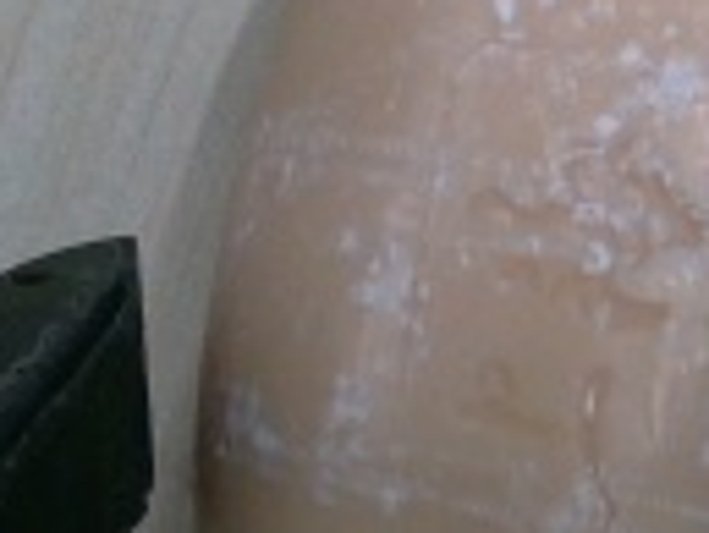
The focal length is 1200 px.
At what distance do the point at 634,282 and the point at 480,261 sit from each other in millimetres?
12

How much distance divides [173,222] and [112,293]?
0.115ft

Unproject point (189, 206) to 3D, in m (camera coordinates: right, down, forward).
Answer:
(-0.016, -0.006, 0.121)

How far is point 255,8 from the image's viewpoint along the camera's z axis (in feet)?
0.395

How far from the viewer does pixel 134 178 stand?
122 millimetres

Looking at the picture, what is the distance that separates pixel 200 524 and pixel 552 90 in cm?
4.2

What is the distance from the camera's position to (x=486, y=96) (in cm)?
9.2

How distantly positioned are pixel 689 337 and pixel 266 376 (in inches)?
1.28

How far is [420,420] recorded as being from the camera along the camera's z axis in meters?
0.093

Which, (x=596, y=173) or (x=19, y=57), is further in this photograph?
(x=19, y=57)

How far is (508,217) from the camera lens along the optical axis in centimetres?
9.1

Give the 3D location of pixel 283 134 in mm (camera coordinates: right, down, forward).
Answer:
(-5, -10, 88)

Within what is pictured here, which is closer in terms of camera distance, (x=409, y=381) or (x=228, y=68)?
(x=409, y=381)

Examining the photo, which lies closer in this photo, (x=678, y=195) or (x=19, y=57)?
(x=678, y=195)

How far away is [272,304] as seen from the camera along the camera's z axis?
8.9cm

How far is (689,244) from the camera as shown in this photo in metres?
0.090

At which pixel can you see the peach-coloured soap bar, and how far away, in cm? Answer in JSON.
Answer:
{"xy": [557, 326], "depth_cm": 9.1}

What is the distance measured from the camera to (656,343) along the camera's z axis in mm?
91
